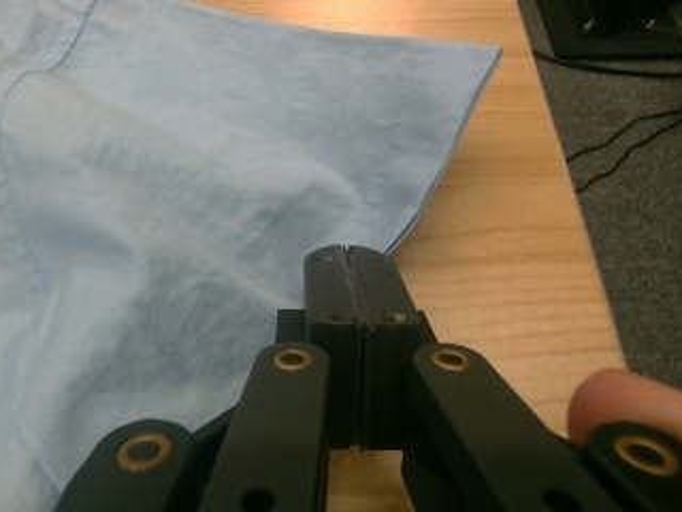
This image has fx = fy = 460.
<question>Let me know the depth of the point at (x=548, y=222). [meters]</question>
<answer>It's roughly 0.130 m from the lens.</answer>
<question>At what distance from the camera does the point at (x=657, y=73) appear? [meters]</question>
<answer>It's 1.114 m away.</answer>
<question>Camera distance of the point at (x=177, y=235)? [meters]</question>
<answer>Maybe 0.098 m.</answer>
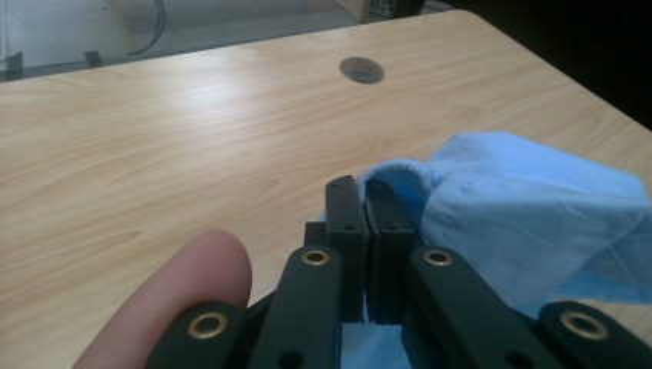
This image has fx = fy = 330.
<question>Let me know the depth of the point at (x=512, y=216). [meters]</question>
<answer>It's roughly 0.094 m from the lens.</answer>
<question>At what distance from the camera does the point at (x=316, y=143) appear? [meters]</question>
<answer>It's 0.281 m away.</answer>
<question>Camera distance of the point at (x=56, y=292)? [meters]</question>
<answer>Maybe 0.183 m.</answer>
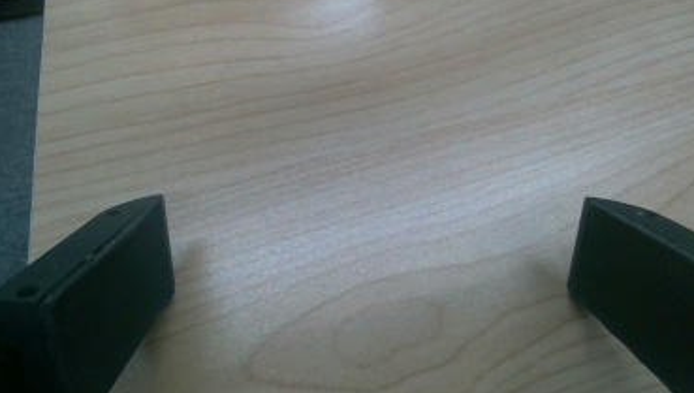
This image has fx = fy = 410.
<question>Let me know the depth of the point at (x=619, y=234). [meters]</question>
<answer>It's roughly 0.075 m from the lens.</answer>
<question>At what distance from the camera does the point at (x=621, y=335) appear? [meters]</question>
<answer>It's 0.077 m away.</answer>
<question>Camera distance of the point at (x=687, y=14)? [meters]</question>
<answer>Maybe 0.141 m.</answer>
